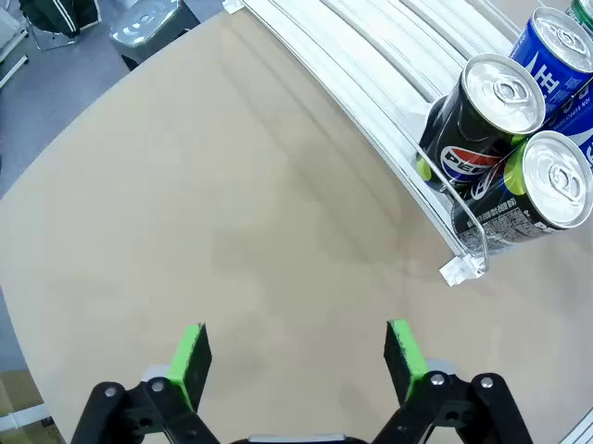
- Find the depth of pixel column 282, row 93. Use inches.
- 11.6 inches.
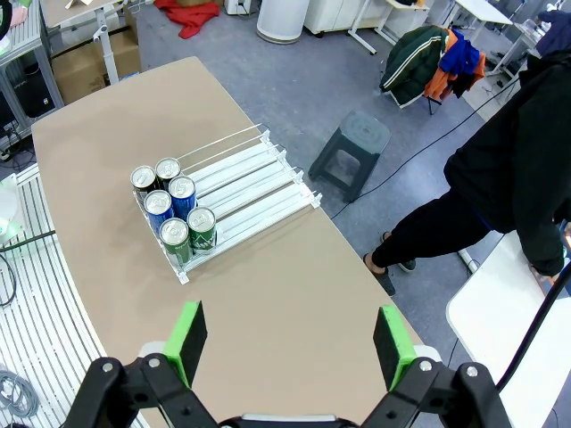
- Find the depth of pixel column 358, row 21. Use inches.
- 100.2 inches.
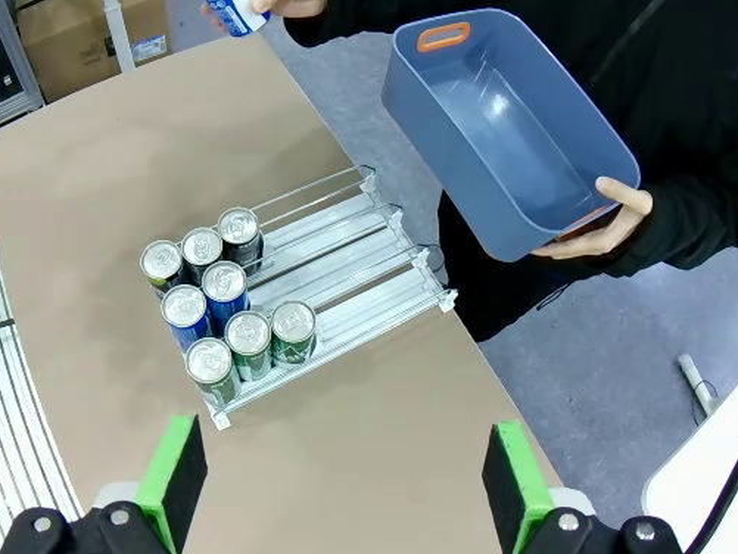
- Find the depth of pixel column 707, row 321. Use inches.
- 77.8 inches.
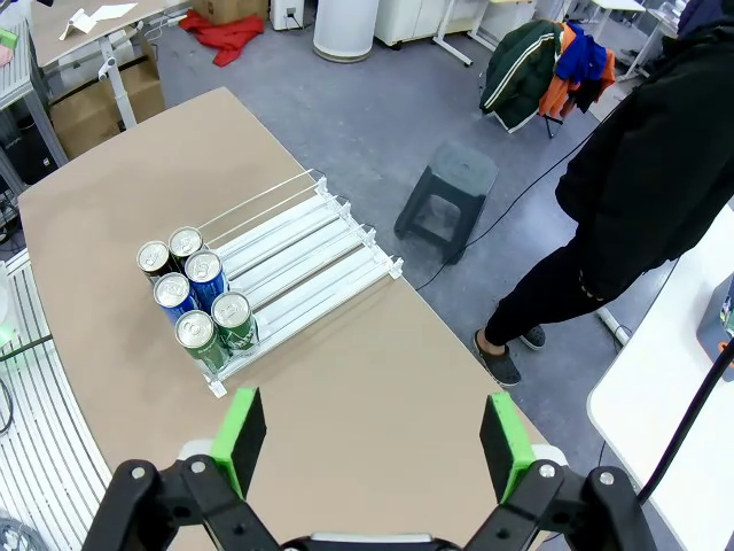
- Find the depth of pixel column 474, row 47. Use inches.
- 109.6 inches.
